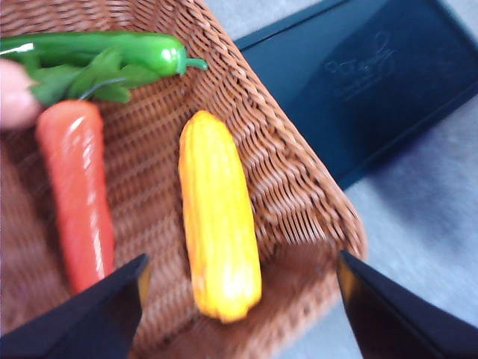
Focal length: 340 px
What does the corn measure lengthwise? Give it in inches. 5.7
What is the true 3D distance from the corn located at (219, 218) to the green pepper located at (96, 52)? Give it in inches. 5.6
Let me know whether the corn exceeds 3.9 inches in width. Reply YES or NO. NO
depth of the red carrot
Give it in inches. 8.3
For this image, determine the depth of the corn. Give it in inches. 8.3
